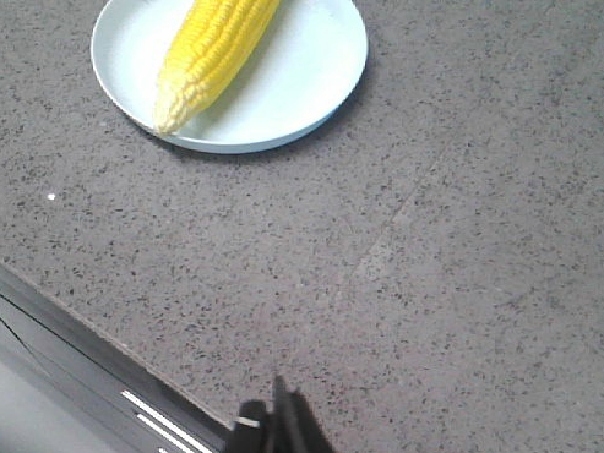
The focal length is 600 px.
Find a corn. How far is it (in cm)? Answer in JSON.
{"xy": [215, 50], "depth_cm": 36.8}
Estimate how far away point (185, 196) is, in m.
0.370
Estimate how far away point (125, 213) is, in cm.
36.3
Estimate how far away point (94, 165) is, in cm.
38.0
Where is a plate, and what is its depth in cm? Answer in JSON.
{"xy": [311, 74], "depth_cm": 41.9}
